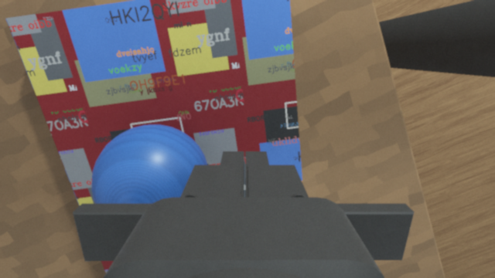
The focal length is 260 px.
how far till the fingertips are even with the book at (164, 77)
Tell me briefly.
About 2.5 cm, forward only.
Along the approach direction, how far must the gripper still advance to reach pixel (395, 191)? Tell me briefly.
Close to 5.2 cm.
what is distance of the ball at (145, 165) to the camera
Tell me briefly.
About 10.9 cm from the camera.
Say which of pixel (261, 89) and pixel (315, 192) is closer to the gripper's fingertips. Tell me briefly.
Looks like pixel (261, 89).
